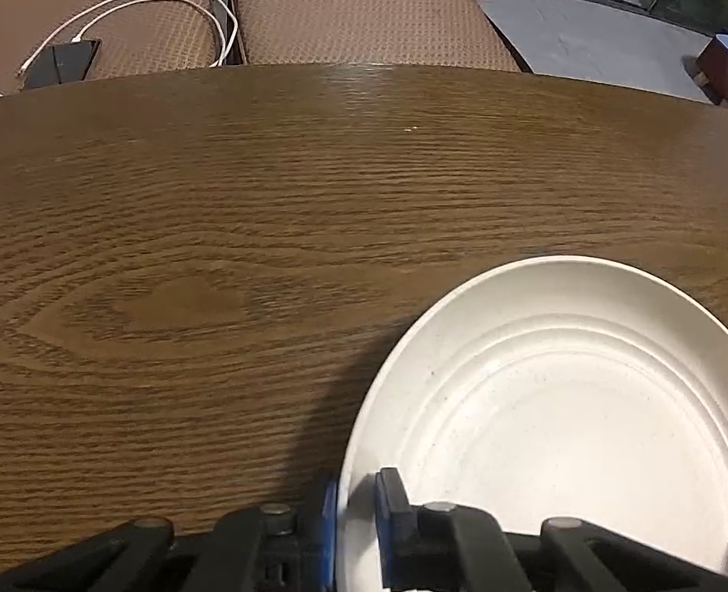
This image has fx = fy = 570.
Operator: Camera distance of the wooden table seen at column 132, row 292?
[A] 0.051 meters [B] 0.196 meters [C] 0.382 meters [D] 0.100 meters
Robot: B
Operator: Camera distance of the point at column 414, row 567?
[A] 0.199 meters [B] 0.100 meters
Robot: B
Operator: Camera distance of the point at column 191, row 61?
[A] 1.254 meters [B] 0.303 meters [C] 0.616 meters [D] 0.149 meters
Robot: C
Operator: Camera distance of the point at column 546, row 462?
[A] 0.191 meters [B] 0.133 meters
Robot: A
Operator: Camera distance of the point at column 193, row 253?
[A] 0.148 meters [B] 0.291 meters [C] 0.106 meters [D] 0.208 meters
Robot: D
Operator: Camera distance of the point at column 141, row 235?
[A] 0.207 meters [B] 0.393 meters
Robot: A
